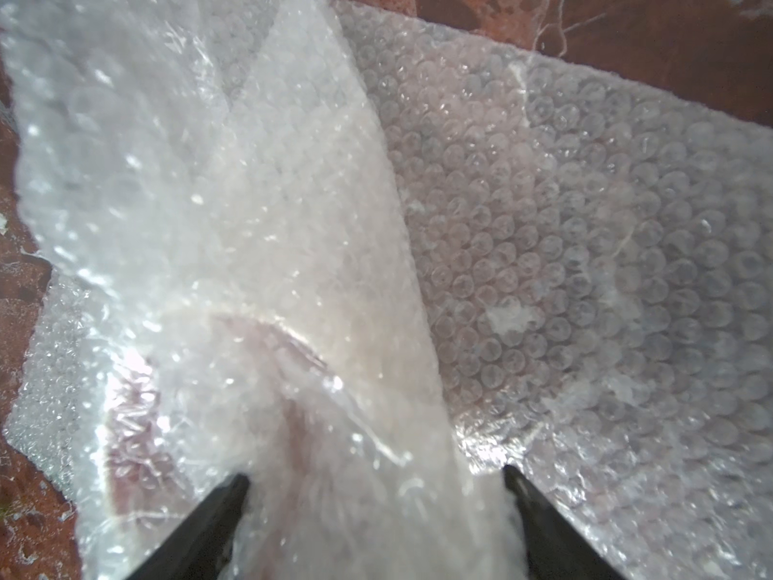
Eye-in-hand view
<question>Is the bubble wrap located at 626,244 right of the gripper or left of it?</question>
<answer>right</answer>
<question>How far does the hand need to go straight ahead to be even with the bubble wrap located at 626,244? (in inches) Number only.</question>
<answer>2.5</answer>
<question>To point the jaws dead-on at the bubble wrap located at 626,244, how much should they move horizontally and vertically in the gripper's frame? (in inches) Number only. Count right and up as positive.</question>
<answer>(4.0, 1.8)</answer>
